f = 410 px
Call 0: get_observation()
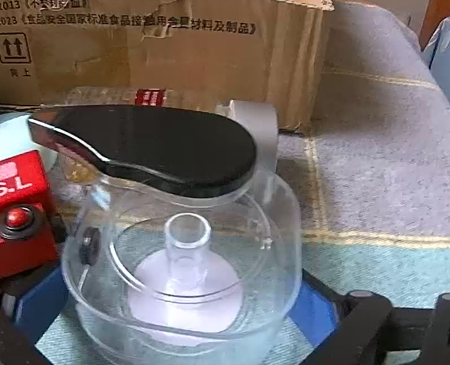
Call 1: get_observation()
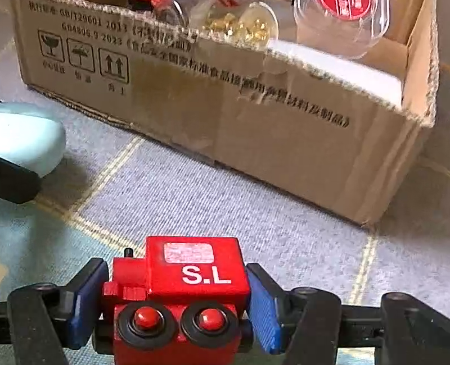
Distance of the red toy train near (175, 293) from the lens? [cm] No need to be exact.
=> 12cm
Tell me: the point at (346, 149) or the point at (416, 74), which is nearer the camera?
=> the point at (346, 149)
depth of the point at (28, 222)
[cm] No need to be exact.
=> 19cm
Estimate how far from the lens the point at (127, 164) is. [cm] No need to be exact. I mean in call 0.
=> 12cm
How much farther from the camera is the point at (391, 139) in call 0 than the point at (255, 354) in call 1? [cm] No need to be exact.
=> 8cm
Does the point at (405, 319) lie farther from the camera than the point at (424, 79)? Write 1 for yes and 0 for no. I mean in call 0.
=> 0
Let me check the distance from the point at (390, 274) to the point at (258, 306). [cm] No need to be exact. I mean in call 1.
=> 12cm
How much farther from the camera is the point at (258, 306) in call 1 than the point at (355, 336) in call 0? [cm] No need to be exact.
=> 4cm
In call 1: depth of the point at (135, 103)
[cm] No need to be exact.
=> 23cm
